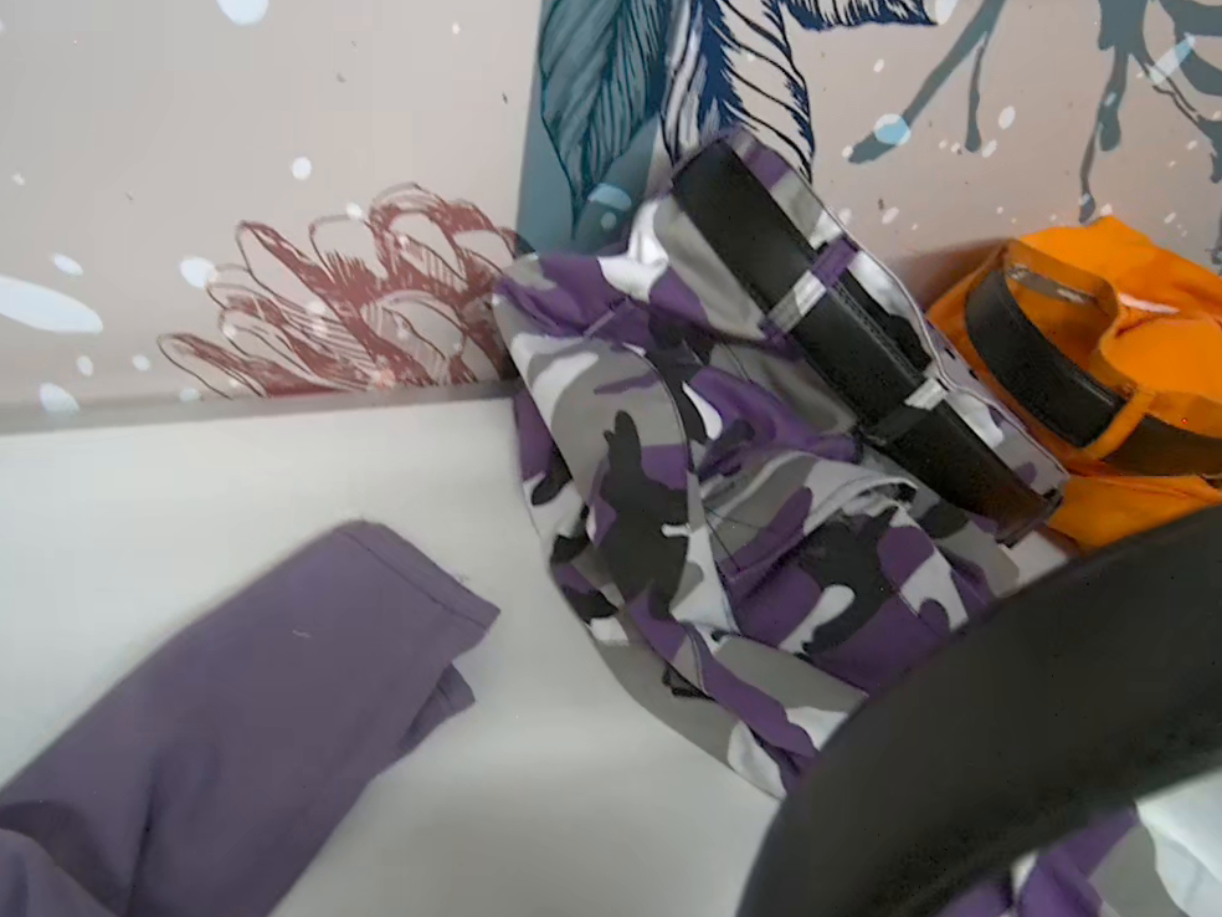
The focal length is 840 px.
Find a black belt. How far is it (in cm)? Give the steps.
Pixel: (858, 343)
Opposite edges: (699, 154), (1012, 536)
Size in the image = sqrt((1012 - 699)^2 + (536 - 154)^2) = 494 px
Physical size: about 26.0 cm
Distance = focal length * physical size / size in the image = 840 * 26.0 / 494 = 44.2 cm
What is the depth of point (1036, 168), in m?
0.609
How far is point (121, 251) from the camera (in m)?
0.469
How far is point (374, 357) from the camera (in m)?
0.559
